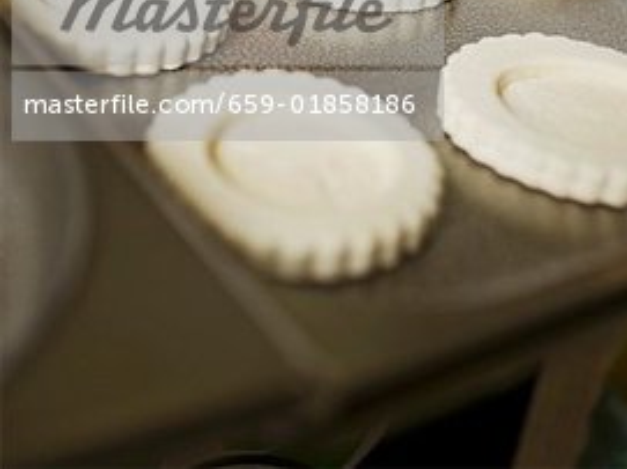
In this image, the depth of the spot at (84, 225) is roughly 58 cm.
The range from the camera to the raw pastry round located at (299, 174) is 62 cm.
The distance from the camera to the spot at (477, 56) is 68 cm.
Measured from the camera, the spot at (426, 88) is 68 cm away.
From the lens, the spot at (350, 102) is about 65 cm away.
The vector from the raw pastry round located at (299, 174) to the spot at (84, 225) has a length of 7 cm.
